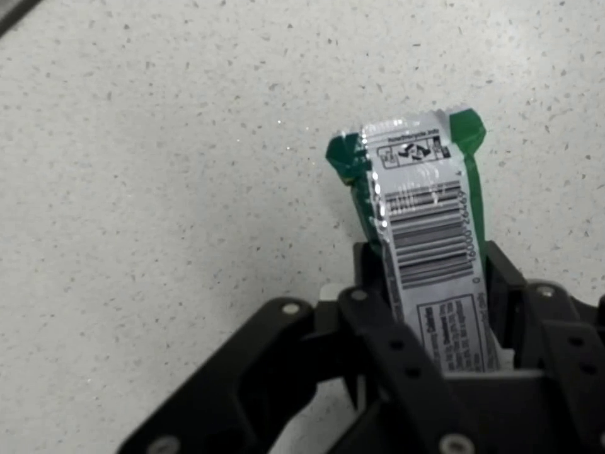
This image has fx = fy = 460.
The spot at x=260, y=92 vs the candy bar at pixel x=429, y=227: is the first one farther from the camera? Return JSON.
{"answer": true}
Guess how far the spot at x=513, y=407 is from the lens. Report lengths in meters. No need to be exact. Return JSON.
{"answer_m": 0.09}
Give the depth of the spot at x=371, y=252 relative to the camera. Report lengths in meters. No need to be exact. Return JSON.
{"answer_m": 0.15}
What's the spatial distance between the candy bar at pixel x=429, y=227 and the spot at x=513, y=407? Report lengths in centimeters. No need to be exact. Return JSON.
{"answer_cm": 7}
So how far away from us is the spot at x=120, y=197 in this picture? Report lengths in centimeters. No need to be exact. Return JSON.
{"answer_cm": 27}
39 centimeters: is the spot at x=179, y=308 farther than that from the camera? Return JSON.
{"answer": false}
